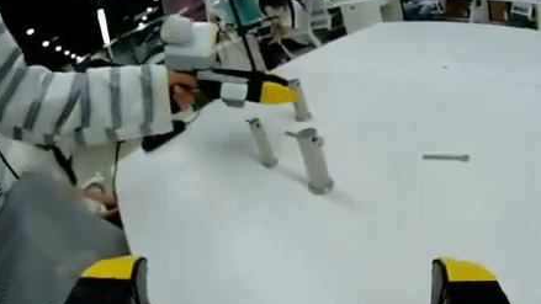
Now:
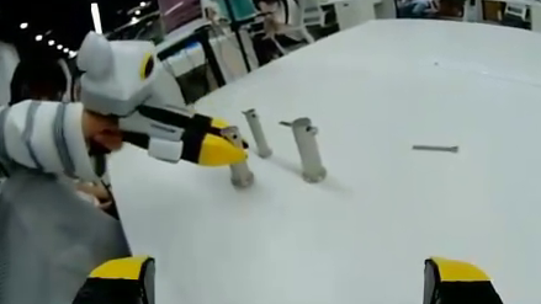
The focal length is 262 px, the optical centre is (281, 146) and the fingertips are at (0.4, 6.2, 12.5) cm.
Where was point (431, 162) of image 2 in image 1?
[439, 171]
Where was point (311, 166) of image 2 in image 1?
[317, 177]
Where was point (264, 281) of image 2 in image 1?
[269, 294]
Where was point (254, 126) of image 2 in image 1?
[258, 135]
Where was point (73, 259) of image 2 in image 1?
[74, 265]
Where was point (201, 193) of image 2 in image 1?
[206, 202]
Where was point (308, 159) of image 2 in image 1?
[314, 170]
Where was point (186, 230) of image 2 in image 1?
[190, 240]
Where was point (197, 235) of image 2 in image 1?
[201, 245]
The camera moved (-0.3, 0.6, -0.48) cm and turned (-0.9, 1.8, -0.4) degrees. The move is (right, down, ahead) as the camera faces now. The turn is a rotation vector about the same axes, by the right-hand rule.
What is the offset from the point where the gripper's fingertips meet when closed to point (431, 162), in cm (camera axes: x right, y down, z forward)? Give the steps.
Match in image 1: (439, 171)
Lens distortion: too large to triangulate
Depth ~ 23.6 cm
Right of the camera ~ 15.3 cm
Down from the camera ~ 1.7 cm
Offset = (right, down, depth) - fingertips = (15.3, 1.7, 23.6) - (0.4, 6.2, 12.5) = (14.9, -4.5, 11.1) cm
Is that point where the fingertips would close? no
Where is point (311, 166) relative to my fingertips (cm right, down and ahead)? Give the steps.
Match in image 1: (317, 177)
Lens distortion: small
Corrected for the turn = (317, 177) rotated by (0.9, -1.8, 0.4) degrees = (308, 173)
Parallax in y = 173 - 166 = 7 px, too small to triangulate
Depth ~ 25.9 cm
Right of the camera = (x - centre x) * depth / focal length = (311 - 281) * 25.9 / 262 = 3.0 cm
Down from the camera = (y - centre y) * depth / focal length = (166 - 146) * 25.9 / 262 = 2.0 cm
Offset = (right, down, depth) - fingertips = (3.0, 2.0, 25.9) - (0.4, 6.2, 12.5) = (2.6, -4.2, 13.4) cm
Is that point where the fingertips would close? no
